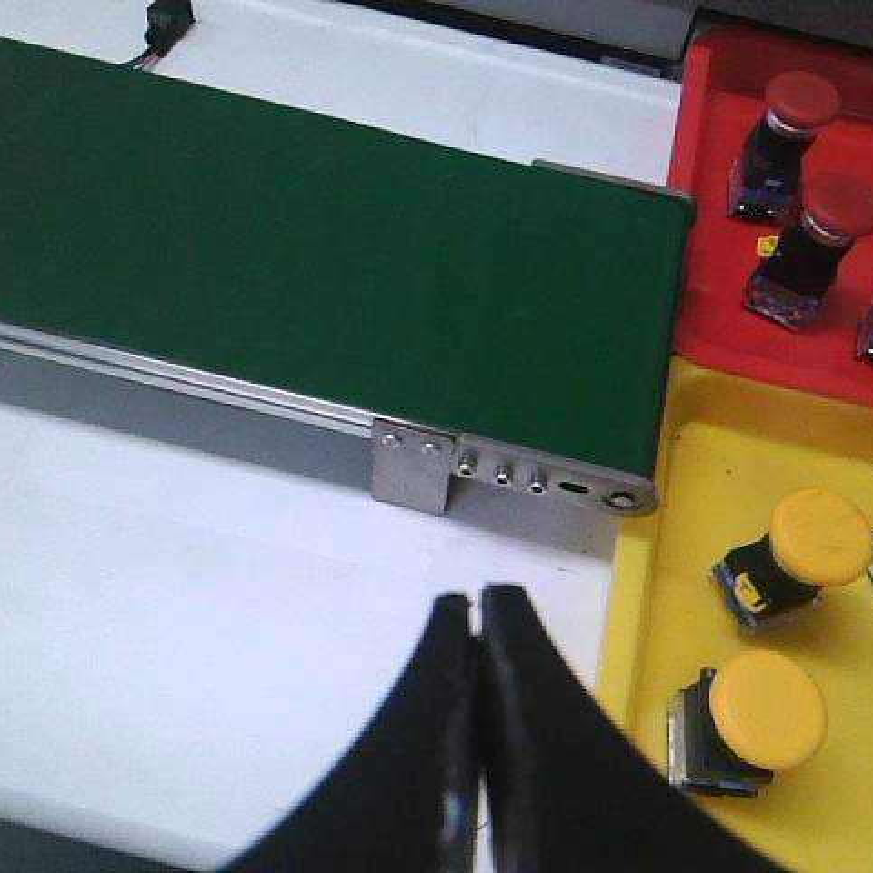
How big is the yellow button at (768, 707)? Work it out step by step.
Real size ~ 3.7 cm
Endpoints: (729, 747), (805, 672)
Size in pixels = sqrt((805 - 729)**2 + (747 - 672)**2) = 107 px
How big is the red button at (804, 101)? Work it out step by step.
Real size ~ 3.5 cm
Endpoints: (778, 75), (825, 122)
Size in pixels = sqrt((825 - 778)**2 + (122 - 75)**2) = 66 px
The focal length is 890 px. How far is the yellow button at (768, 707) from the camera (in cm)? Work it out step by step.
Distance from the camera = focal length * real size / size in pixels = 890 * 3.7 / 107 = 30.8 cm
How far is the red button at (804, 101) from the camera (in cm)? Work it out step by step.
Distance from the camera = focal length * real size / size in pixels = 890 * 3.5 / 66 = 47.2 cm
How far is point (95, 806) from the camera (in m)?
0.325
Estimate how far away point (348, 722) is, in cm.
34.9
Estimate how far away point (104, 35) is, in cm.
53.9
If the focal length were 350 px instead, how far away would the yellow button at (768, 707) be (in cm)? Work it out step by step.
Distance from the camera = focal length * real size / size in pixels = 350 * 3.7 / 107 = 12.1 cm
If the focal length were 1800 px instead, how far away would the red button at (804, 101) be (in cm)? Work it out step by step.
Distance from the camera = focal length * real size / size in pixels = 1800 * 3.5 / 66 = 95.5 cm
